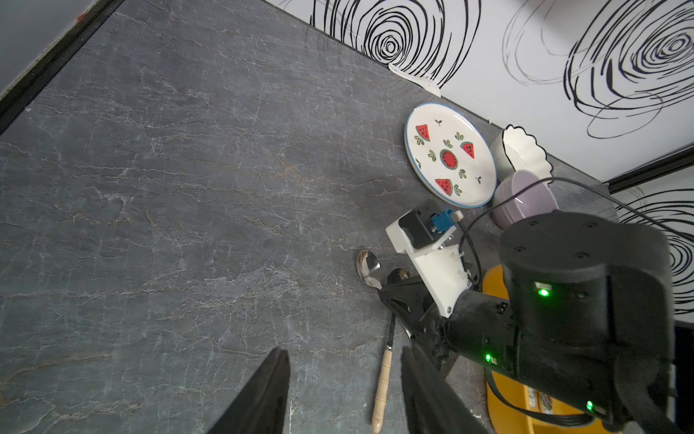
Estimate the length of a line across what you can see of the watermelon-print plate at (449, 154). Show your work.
Physical size ≈ 20.4 cm
Edges: (412, 111), (487, 201)
Size in the image = √((487 − 412)² + (201 − 111)²) = 117 px
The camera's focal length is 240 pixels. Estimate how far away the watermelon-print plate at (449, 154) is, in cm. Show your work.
Distance = focal length × physical size ÷ size in the image = 240 × 20.4 ÷ 117 = 41.8 cm
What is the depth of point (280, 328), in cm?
26.4
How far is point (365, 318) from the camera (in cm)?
30.1
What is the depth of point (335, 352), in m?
0.28
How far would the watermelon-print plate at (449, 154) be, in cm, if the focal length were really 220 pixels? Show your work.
Distance = focal length × physical size ÷ size in the image = 220 × 20.4 ÷ 117 = 38.4 cm
